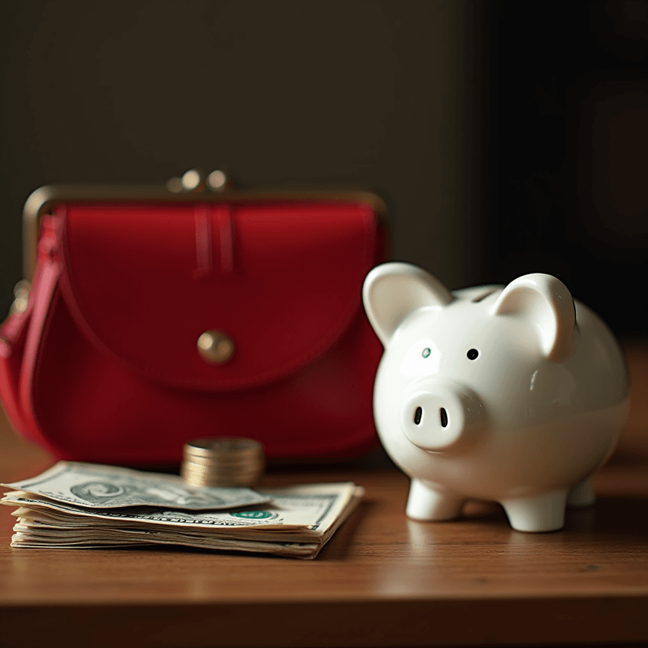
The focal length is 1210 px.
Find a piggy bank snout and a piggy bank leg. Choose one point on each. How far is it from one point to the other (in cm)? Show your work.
Piggy bank snout: pixel (440, 417), depth ≈ 37.4 cm
Piggy bank leg: pixel (537, 512), depth ≈ 39.2 cm
Offset across the image ≈ 4.6 cm
Depth offset = 39.2 - 37.4 = 1.8 cm
Total distance = sqrt(offset across the image^2 + depth offset^2) = sqrt(4.6^2 + 1.8^2) = 4.9 cm
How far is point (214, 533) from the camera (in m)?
0.374
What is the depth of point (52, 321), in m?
0.475
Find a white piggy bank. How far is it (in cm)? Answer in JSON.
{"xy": [493, 393], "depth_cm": 37.5}
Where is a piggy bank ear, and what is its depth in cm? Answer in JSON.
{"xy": [399, 295], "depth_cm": 41.3}
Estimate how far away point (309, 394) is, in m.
0.486
